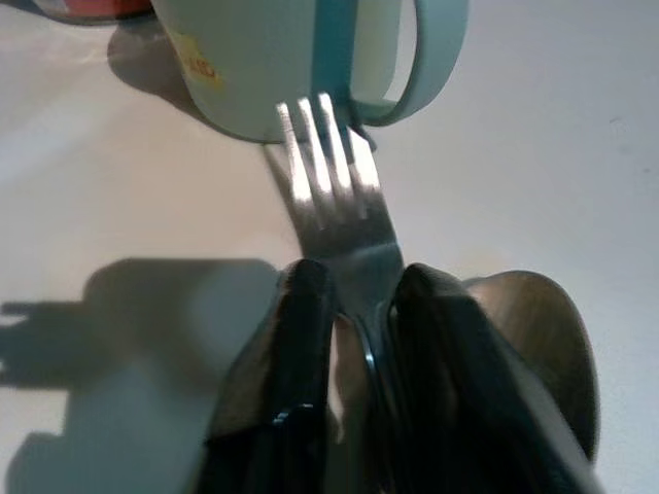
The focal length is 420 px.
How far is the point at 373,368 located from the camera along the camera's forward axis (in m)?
0.099

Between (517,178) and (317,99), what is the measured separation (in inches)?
2.84

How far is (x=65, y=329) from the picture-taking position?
4.88 inches

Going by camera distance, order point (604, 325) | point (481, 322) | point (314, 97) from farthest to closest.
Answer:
1. point (314, 97)
2. point (604, 325)
3. point (481, 322)

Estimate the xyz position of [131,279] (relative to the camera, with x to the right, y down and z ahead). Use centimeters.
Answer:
(-6.3, 1.0, 13.1)

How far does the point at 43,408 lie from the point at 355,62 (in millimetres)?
134

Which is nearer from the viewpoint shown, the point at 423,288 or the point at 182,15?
the point at 423,288

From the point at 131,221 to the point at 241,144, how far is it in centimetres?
4.8

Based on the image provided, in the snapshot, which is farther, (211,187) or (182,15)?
(211,187)

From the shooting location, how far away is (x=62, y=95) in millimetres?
185

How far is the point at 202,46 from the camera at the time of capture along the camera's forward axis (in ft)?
0.413

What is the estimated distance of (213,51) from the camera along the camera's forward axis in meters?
0.125

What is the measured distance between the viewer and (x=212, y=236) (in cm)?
13.7

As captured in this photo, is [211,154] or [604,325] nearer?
[604,325]

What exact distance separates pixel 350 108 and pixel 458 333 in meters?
0.097

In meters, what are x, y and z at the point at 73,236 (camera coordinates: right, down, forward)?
(-0.088, -0.004, 0.142)

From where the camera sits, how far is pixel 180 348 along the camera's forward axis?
0.118 m

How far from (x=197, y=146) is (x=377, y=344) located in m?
0.104

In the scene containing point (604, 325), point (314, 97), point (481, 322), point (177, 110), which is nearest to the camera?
point (481, 322)

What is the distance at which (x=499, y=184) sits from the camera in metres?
0.140

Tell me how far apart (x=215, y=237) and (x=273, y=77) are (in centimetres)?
5.3

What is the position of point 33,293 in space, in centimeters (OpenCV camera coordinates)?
(-9.4, 1.5, 13.1)

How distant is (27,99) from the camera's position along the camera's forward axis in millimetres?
185
